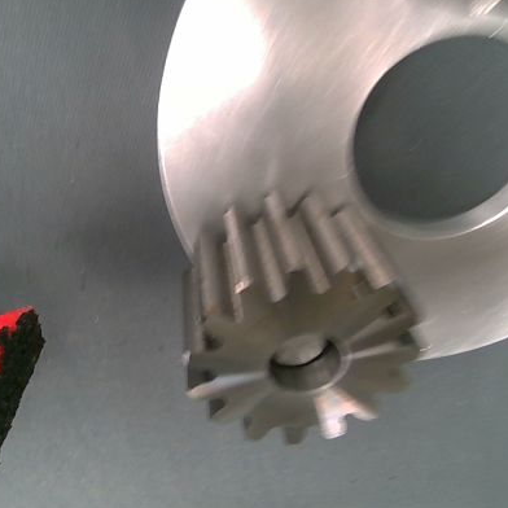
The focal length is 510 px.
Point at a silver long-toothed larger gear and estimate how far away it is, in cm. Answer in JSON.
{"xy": [301, 320], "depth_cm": 9.9}
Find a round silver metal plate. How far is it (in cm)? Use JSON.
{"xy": [292, 26], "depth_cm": 10.4}
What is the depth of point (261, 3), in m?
0.101
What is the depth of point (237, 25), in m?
0.103
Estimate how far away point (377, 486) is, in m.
0.197
